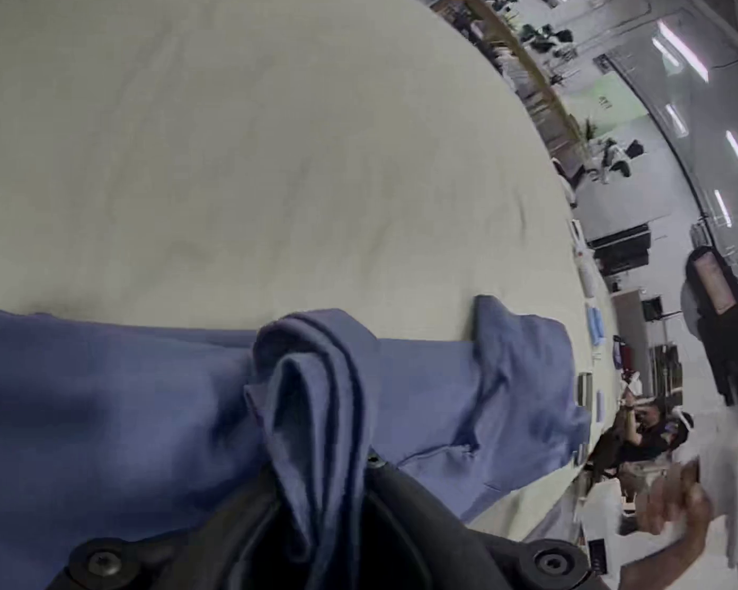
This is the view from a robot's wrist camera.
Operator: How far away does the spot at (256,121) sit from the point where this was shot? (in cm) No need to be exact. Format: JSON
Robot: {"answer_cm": 14}
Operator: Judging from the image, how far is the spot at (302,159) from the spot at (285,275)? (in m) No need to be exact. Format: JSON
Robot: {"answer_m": 0.07}
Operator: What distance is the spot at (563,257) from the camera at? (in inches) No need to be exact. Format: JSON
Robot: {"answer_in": 20}
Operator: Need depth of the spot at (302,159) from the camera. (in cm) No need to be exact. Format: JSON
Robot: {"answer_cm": 15}
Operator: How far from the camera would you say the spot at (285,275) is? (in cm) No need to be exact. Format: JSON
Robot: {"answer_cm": 13}
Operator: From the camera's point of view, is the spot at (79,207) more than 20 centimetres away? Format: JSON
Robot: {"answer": false}
